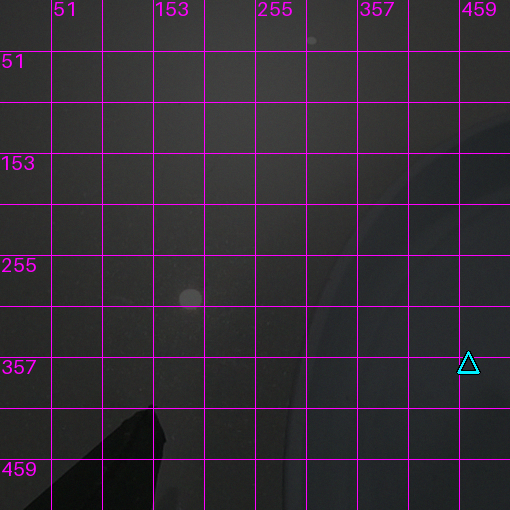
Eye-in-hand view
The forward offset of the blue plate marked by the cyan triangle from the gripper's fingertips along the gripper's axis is 1.1 in.
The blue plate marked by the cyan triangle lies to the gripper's right.
